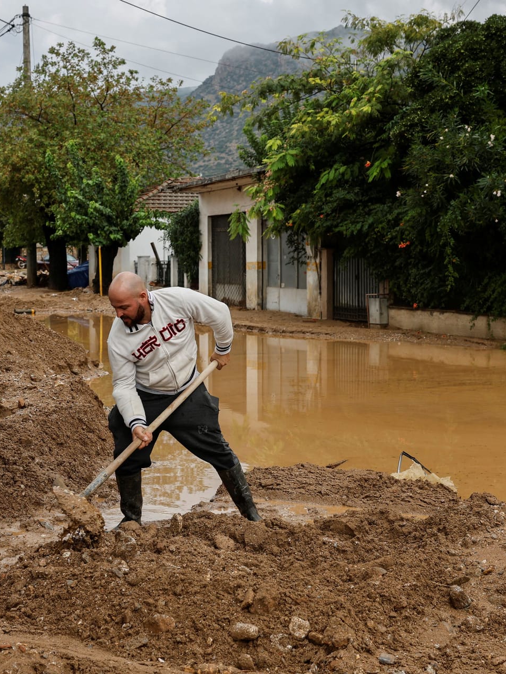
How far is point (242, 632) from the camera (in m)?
3.631
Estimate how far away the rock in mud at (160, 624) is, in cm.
373.8
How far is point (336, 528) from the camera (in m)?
4.941
